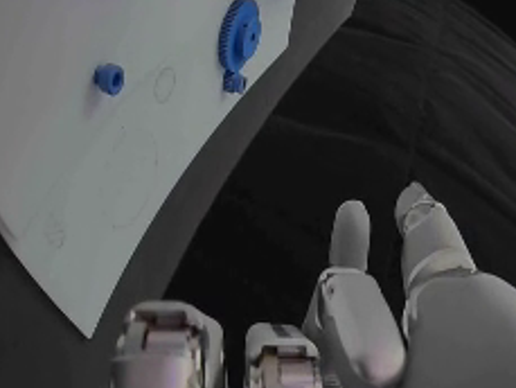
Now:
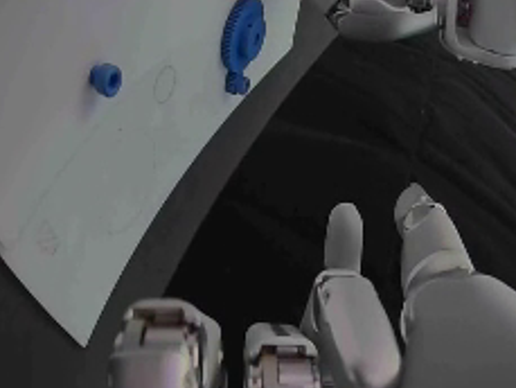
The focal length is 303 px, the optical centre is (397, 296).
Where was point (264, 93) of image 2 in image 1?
[262, 91]
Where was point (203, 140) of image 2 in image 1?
[203, 138]
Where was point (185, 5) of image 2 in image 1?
[183, 8]
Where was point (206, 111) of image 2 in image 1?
[205, 109]
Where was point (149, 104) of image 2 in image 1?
[151, 103]
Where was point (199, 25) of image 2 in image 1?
[197, 27]
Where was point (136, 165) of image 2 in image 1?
[138, 162]
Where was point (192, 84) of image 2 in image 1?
[191, 83]
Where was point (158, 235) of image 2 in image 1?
[161, 231]
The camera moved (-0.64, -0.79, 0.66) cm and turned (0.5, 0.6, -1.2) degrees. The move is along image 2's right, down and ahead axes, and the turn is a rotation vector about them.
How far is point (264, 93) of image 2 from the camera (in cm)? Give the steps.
In image 1: (262, 91)
Lens distortion: too large to triangulate
Depth by eye ~ 36.6 cm
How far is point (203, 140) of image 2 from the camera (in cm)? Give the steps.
In image 1: (203, 138)
Lens distortion: too large to triangulate
Depth by eye ~ 25.1 cm
